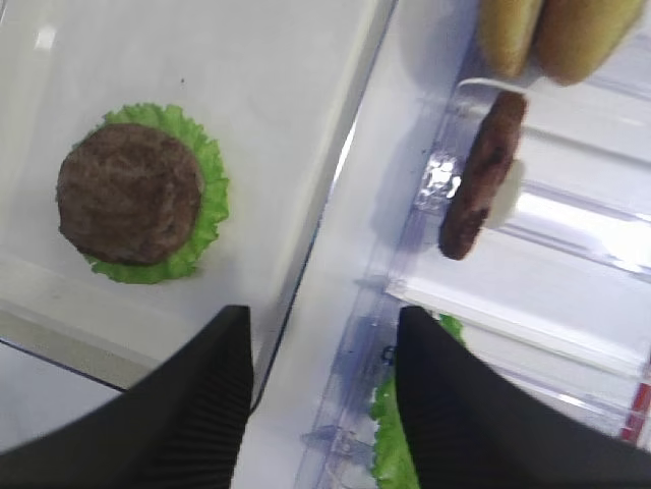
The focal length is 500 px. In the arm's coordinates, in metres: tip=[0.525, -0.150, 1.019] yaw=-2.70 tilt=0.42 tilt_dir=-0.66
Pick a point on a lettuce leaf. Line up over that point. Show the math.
Lettuce leaf: at (394, 473)
Spot straight below the gripper: (387, 265)
Gap right in the image ~ 0.007 m
Gap up in the image ~ -0.115 m
Image right, in the arm's axes = (cos(yaw), sin(yaw)) = (cos(-2.70), sin(-2.70)) = (-0.904, -0.427)
Image up, in the arm's axes = (-sin(yaw), cos(yaw)) = (0.427, -0.904)
Move = gap right * image right + gap up * image up = 0.007 * (-0.904, -0.427) + (-0.115) * (0.427, -0.904) = (-0.055, 0.101) m
Goal = tip + move = (0.525, -0.150) + (-0.055, 0.101) = (0.470, -0.049) m
Distance to move = sqrt((-0.055)**2 + 0.101**2) = 0.115 m
Lined up already (within 0.02 m)? 0.115 >= 0.02, so no
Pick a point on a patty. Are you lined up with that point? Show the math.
Patty: at (129, 182)
Spot straight below the gripper: (387, 265)
Gap right in the image ~ -0.156 m
Gap up in the image ~ 0.051 m
Image right, in the arm's axes = (cos(yaw), sin(yaw)) = (cos(-2.70), sin(-2.70)) = (-0.904, -0.427)
Image up, in the arm's axes = (-sin(yaw), cos(yaw)) = (0.427, -0.904)
Move = gap right * image right + gap up * image up = -0.156 * (-0.904, -0.427) + 0.051 * (0.427, -0.904) = (0.163, 0.021) m
Goal = tip + move = (0.525, -0.150) + (0.163, 0.021) = (0.688, -0.129) m
Distance to move = sqrt(0.163**2 + 0.021**2) = 0.164 m
Lined up (within 0.02 m)? 0.164 >= 0.02, so no
